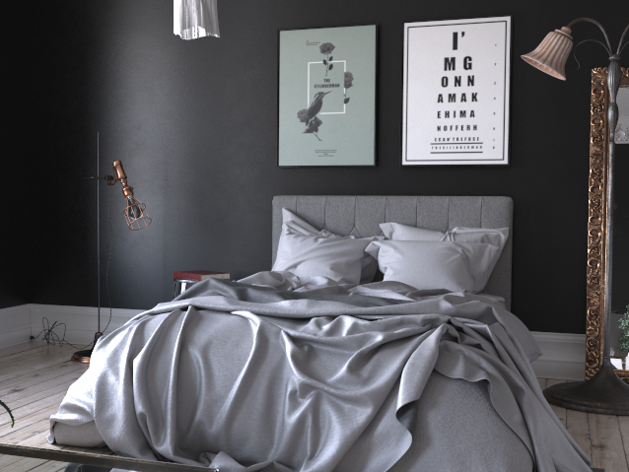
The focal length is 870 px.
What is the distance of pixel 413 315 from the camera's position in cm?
410

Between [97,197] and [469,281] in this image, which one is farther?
[97,197]

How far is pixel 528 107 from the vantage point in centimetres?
639

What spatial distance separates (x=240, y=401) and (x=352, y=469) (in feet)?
1.95

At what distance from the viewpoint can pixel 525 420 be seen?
3.82 m

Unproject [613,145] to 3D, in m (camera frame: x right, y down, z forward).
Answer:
(1.85, -0.56, 5.61)

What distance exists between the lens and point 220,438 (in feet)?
13.1

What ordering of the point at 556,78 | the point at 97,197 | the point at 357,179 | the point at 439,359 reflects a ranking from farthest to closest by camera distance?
1. the point at 97,197
2. the point at 357,179
3. the point at 556,78
4. the point at 439,359

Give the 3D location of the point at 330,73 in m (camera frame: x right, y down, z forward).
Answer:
(0.12, -1.25, 6.73)

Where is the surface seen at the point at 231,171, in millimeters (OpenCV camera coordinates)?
(-674, -518, 7035)

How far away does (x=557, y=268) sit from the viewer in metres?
6.38

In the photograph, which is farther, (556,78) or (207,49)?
(207,49)

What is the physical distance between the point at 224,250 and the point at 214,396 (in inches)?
122

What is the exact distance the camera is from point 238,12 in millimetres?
6971

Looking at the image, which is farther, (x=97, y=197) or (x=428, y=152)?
(x=97, y=197)

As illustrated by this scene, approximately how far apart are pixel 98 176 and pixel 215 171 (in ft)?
3.11

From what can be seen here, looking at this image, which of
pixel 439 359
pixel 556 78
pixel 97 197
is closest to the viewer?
pixel 439 359

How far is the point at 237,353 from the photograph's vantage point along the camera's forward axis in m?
4.17

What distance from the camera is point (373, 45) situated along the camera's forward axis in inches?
261

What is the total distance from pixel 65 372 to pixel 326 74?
2.97m

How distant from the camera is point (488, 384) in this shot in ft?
12.6

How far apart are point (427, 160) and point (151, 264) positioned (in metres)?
2.45

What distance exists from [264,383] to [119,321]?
359 cm
